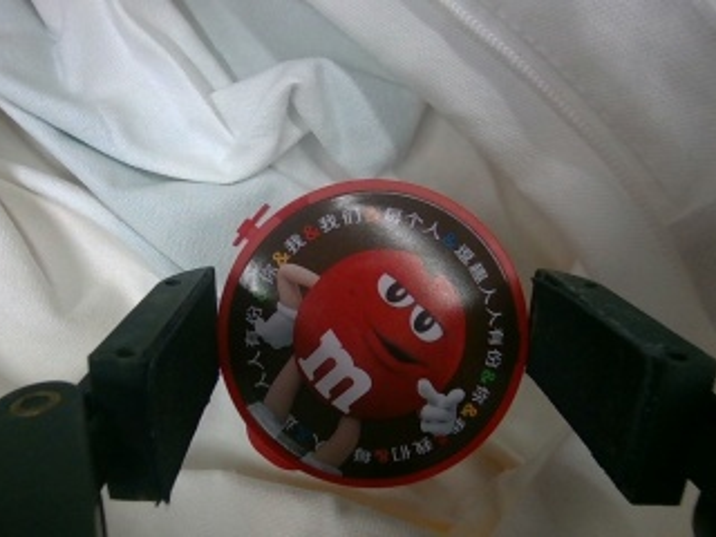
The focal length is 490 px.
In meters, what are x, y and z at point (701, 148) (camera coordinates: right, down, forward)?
(0.063, -0.022, 0.093)

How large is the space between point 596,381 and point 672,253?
4.3 cm

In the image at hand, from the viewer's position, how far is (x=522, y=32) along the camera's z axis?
110mm

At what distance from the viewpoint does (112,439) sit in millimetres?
63

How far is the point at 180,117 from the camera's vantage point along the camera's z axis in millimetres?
159

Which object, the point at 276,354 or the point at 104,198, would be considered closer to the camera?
the point at 276,354

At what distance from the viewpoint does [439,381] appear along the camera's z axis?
0.099 metres

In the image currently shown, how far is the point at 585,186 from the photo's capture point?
0.118 meters

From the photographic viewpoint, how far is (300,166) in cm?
16.3

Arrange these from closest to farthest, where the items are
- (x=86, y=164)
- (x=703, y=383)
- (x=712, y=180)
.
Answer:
(x=703, y=383) → (x=712, y=180) → (x=86, y=164)

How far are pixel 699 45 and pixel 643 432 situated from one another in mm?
69

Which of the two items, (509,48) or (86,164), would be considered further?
(86,164)

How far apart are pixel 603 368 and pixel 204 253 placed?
0.392ft

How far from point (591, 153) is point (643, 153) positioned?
0.012 metres

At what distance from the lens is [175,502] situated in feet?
0.510

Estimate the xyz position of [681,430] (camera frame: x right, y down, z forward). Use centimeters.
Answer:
(4.3, 2.2, 6.7)

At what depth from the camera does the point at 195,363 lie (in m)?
0.081

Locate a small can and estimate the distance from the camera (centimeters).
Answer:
(372, 345), 9.7 centimeters
